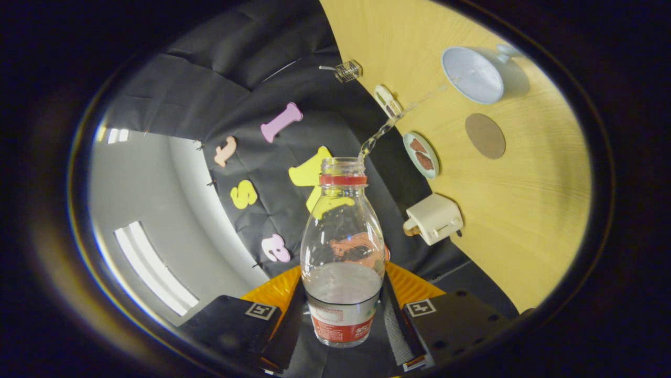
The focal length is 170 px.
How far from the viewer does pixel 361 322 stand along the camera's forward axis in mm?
95

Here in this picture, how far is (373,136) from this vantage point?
0.767 metres

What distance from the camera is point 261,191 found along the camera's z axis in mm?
1045

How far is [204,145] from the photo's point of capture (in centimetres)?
113.0

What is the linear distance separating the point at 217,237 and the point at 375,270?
1.647 meters

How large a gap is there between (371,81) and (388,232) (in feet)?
2.655

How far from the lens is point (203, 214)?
118.9cm

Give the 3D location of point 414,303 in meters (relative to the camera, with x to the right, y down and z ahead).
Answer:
(0.039, 0.065, 0.067)

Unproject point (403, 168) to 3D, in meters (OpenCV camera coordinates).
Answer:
(0.294, -0.147, 0.759)

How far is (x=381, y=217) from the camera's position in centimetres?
84.5

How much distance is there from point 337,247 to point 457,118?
0.336 m

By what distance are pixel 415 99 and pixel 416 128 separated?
143 mm

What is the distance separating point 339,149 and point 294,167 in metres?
0.292

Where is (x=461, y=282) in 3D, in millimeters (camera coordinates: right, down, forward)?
(687, 567, 668)

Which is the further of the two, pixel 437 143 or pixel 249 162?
pixel 249 162

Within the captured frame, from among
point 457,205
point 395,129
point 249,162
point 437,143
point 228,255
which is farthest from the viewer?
point 228,255

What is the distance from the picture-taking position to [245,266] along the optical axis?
4.391 ft

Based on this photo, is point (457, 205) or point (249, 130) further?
point (249, 130)

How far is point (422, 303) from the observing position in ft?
0.215

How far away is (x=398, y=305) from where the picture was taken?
7.3 cm

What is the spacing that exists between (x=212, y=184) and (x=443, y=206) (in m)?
1.625

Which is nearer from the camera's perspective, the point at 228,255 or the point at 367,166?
the point at 367,166

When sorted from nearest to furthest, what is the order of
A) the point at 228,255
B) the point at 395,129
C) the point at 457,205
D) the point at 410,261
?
the point at 457,205, the point at 395,129, the point at 410,261, the point at 228,255
